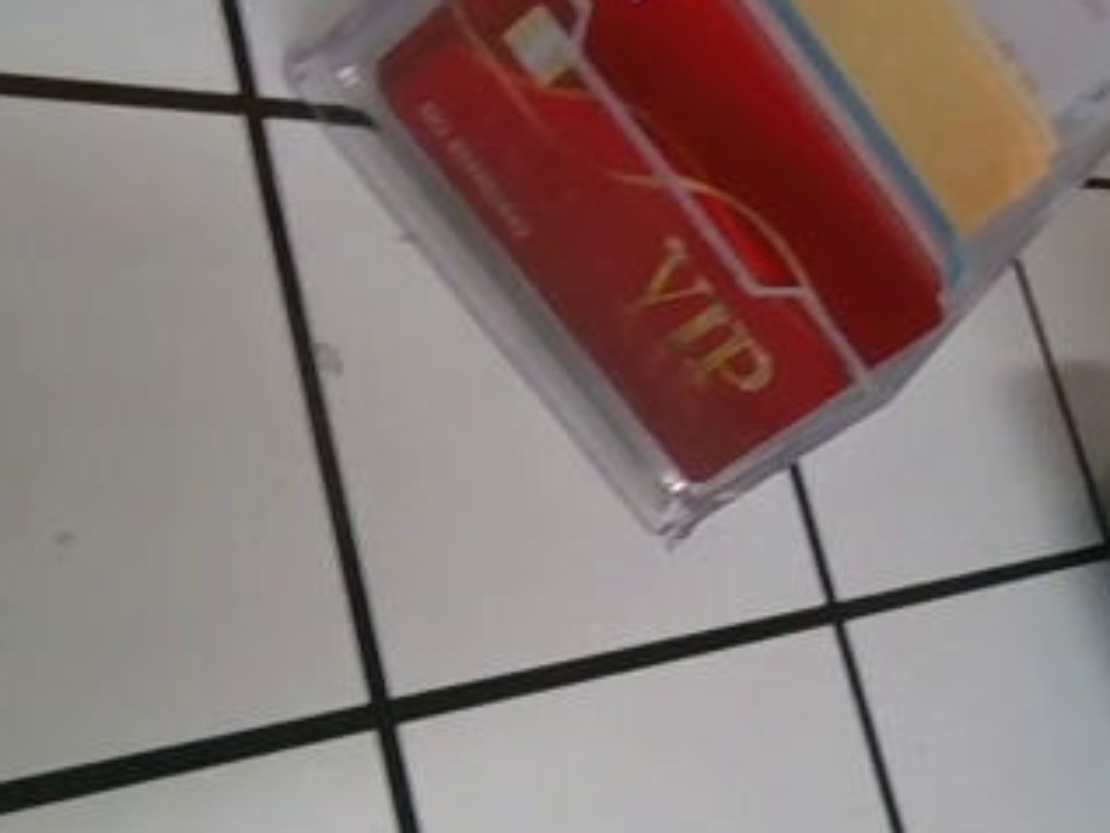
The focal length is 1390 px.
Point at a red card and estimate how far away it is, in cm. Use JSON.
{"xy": [716, 348], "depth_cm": 23.4}
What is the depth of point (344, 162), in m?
0.233
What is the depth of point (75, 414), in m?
0.191
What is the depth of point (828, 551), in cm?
27.4
